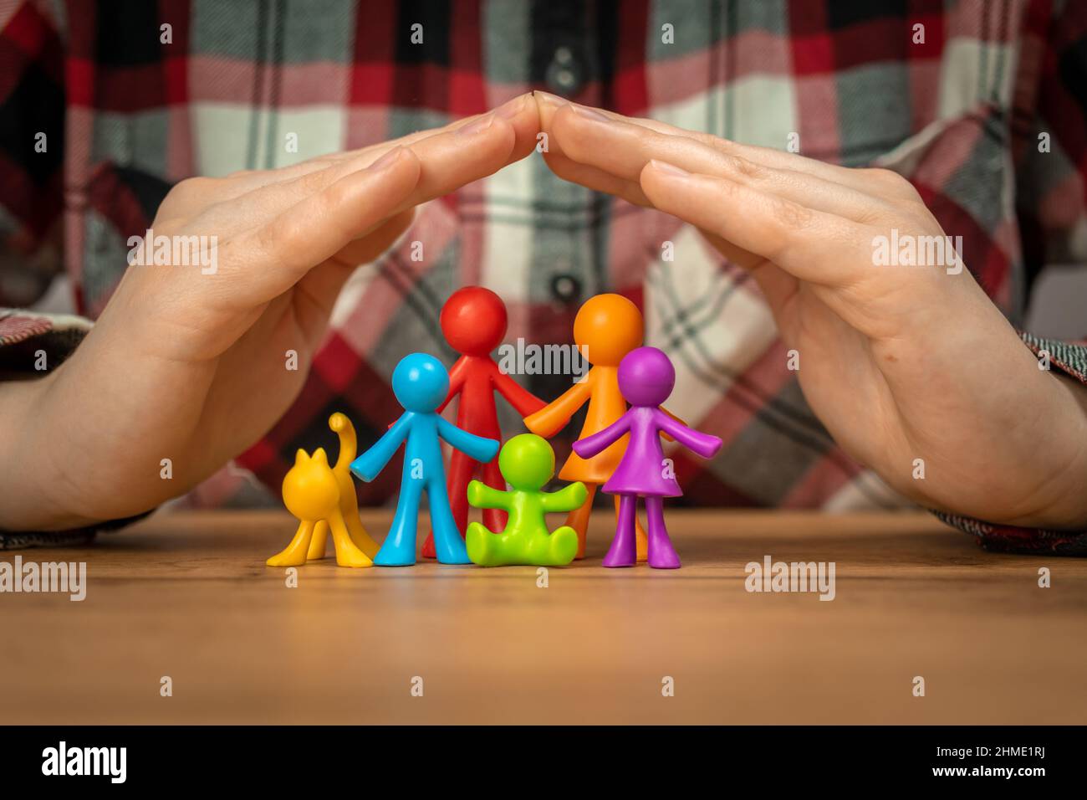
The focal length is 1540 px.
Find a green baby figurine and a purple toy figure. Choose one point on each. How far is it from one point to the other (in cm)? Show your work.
Green baby figurine: pixel (524, 510), depth ≈ 34.3 cm
Purple toy figure: pixel (645, 456), depth ≈ 34.9 cm
Gap in the image plane ≈ 3.0 cm
Depth gap = 34.9 − 34.3 = 0.6 cm
Straight-line distance = √(gap in the image plane² + depth gap²) = √(3.0² + 0.6²) = 3.1 cm
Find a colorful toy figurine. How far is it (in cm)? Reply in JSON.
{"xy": [604, 398], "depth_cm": 37.0}
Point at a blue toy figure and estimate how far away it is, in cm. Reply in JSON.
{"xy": [421, 462], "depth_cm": 35.6}
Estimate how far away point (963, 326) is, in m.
0.333
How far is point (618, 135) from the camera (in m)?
0.346
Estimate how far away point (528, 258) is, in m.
0.493
